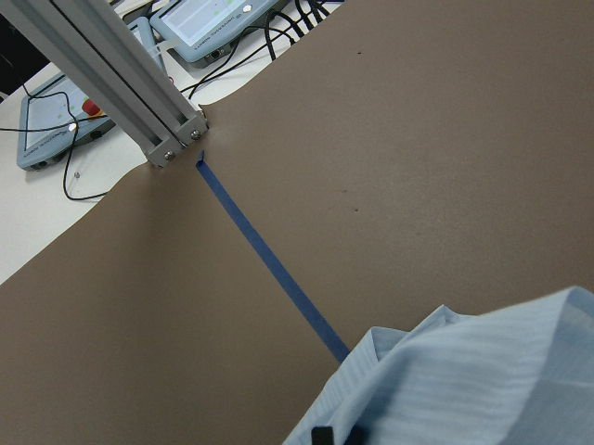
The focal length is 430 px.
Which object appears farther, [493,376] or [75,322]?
[75,322]

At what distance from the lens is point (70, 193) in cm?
66.9

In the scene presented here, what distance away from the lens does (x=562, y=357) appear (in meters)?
0.205

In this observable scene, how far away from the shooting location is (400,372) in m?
0.225

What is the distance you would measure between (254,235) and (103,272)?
6.11 inches

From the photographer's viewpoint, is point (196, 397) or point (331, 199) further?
point (331, 199)

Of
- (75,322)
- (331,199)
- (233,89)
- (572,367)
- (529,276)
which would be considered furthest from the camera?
(233,89)

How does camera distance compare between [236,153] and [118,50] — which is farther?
[236,153]

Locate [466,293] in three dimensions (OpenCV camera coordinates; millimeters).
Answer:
(102, 44, 261)

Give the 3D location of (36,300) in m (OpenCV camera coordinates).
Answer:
(-0.250, 0.076, 0.409)

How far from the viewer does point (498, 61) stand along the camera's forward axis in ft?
1.121

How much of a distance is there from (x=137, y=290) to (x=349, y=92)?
0.838 feet

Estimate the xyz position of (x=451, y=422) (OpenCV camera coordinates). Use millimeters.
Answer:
(74, 98, 208)

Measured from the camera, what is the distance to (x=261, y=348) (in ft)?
0.966

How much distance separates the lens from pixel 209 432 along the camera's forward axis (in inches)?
10.97

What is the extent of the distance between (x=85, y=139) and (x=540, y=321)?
0.708m

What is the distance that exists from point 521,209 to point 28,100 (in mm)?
914

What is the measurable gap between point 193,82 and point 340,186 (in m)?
0.452

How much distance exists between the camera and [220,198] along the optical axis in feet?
1.256

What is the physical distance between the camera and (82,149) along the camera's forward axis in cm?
71.9

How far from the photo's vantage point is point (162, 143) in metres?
0.411

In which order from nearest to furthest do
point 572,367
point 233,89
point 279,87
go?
point 572,367
point 279,87
point 233,89

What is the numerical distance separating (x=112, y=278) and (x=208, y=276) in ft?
0.339
